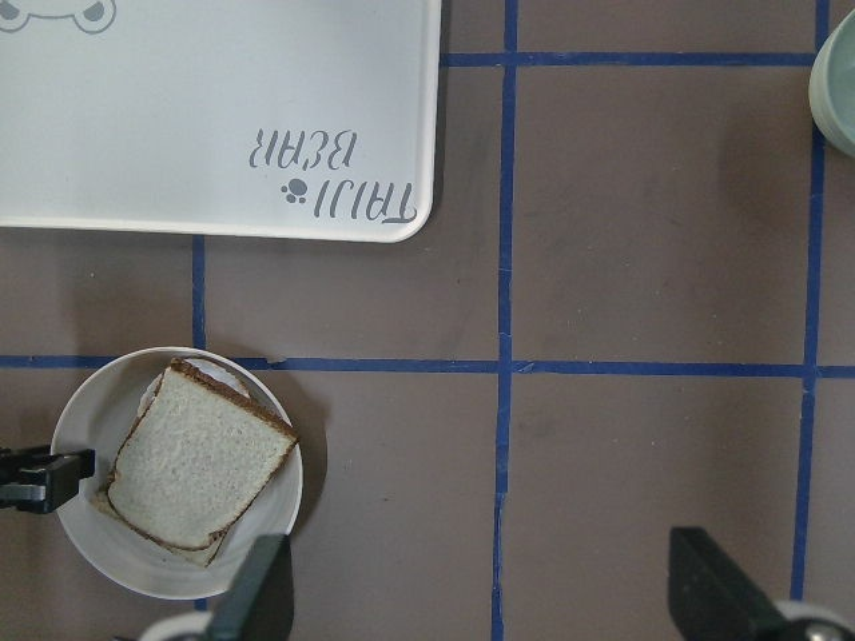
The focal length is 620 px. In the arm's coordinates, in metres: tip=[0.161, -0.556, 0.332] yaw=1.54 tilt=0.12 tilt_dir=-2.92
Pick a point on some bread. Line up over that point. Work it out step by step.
Bread: at (203, 448)
Going straight down, the gripper lands at: (460, 395)
Error right in the picture ≈ -0.191 m
Error up in the picture ≈ -0.030 m
Picture right, in the arm's axes = (cos(yaw), sin(yaw)) = (cos(1.54), sin(1.54)) = (0.031, 1.000)
Picture up, in the arm's axes = (-sin(yaw), cos(yaw)) = (-1.000, 0.031)
Move = error right × picture right + error up × picture up = -0.191 × (0.031, 1.000) + (-0.030) × (-1.000, 0.031) = (0.024, -0.192) m
New position = tip + move = (0.161, -0.556) + (0.024, -0.192) = (0.185, -0.748) m
Distance to move = √(0.024² + (-0.192)²) = 0.193 m
Lined up already (within 0.02 m)? 0.193 ≥ 0.02, so no
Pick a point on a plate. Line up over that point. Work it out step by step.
Plate: at (96, 419)
Going straight down, the gripper lands at: (460, 395)
Error right in the picture ≈ -0.291 m
Error up in the picture ≈ -0.012 m
Picture right, in the arm's axes = (cos(yaw), sin(yaw)) = (cos(1.54), sin(1.54)) = (0.031, 1.000)
Picture up, in the arm's axes = (-sin(yaw), cos(yaw)) = (-1.000, 0.031)
Move = error right × picture right + error up × picture up = -0.291 × (0.031, 1.000) + (-0.012) × (-1.000, 0.031) = (0.003, -0.291) m
New position = tip + move = (0.161, -0.556) + (0.003, -0.291) = (0.164, -0.847) m
Distance to move = √(0.003² + (-0.291)²) = 0.291 m
Lined up already (within 0.02 m)? 0.291 ≥ 0.02, so no
